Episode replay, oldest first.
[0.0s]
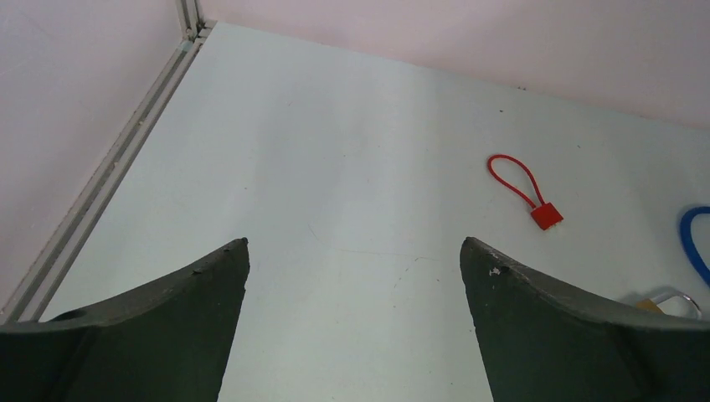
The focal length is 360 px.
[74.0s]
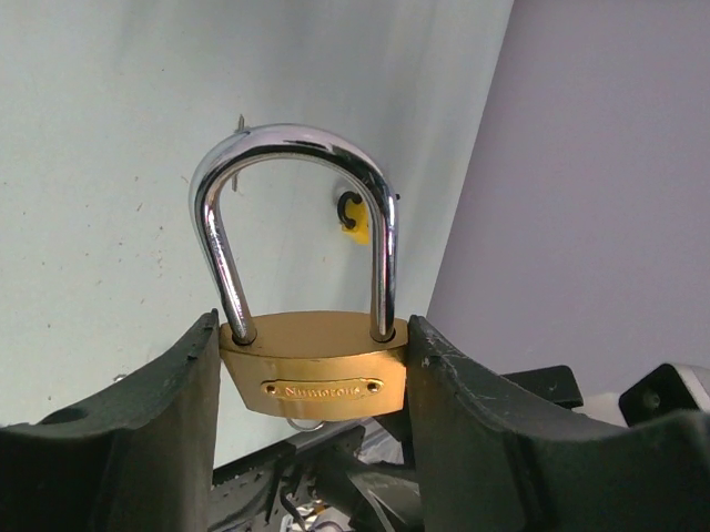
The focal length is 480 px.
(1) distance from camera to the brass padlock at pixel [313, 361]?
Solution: About 131 mm
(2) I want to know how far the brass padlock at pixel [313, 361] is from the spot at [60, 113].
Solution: About 195 mm
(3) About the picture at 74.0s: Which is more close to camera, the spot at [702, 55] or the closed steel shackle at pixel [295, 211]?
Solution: The closed steel shackle at pixel [295, 211]
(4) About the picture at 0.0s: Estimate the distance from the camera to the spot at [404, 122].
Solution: About 572 mm
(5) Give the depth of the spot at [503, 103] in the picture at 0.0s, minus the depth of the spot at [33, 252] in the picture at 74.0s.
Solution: 412 mm
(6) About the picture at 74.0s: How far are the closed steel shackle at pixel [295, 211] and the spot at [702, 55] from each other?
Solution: About 653 mm
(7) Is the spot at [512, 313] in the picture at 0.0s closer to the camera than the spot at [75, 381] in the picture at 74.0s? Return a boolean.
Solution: True
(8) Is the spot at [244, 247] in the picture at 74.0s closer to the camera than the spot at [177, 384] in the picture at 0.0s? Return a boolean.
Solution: False
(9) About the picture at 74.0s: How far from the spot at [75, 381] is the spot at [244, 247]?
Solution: About 151 mm
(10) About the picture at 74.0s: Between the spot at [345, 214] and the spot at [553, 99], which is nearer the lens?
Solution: The spot at [345, 214]
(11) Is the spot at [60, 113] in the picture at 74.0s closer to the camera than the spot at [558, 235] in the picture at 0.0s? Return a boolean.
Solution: True
